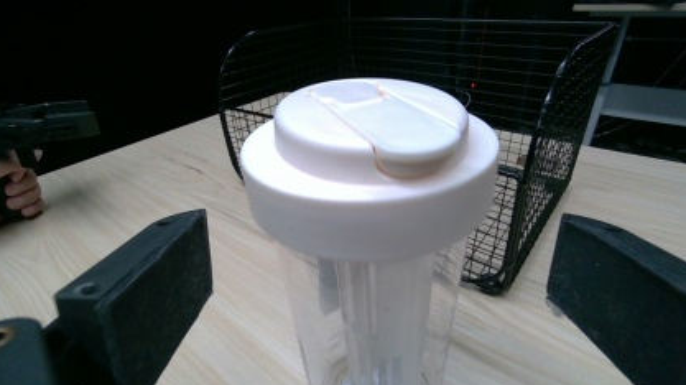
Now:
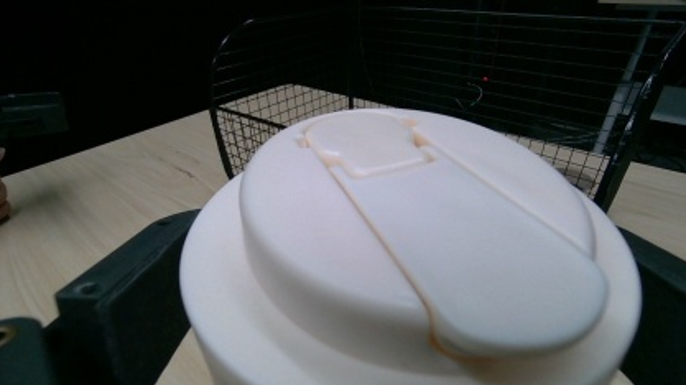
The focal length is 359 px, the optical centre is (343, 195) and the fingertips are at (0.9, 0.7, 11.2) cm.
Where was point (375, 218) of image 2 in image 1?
[350, 121]
